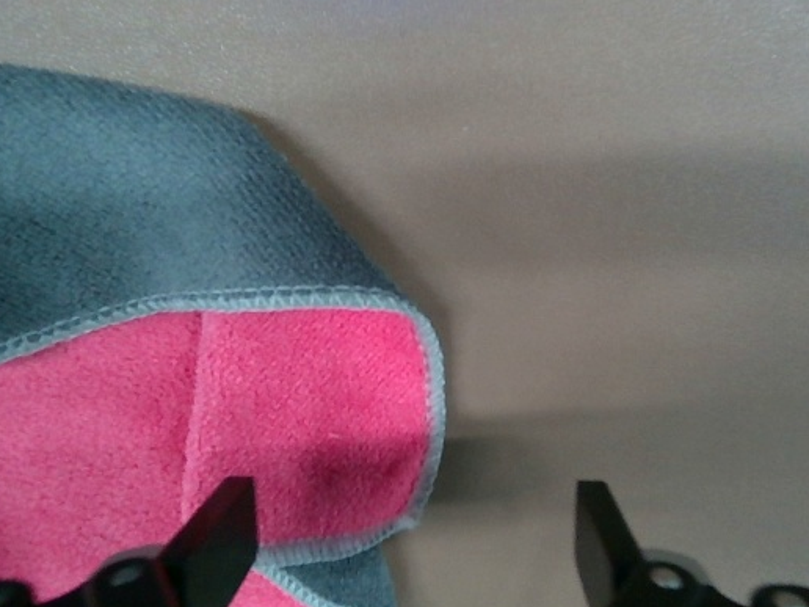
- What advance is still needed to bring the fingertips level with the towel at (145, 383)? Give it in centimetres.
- 1.5 cm
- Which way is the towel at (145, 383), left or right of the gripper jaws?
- left
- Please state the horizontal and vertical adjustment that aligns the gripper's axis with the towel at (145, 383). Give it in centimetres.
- left: 8.1 cm, up: 2.7 cm
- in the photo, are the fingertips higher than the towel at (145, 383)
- no
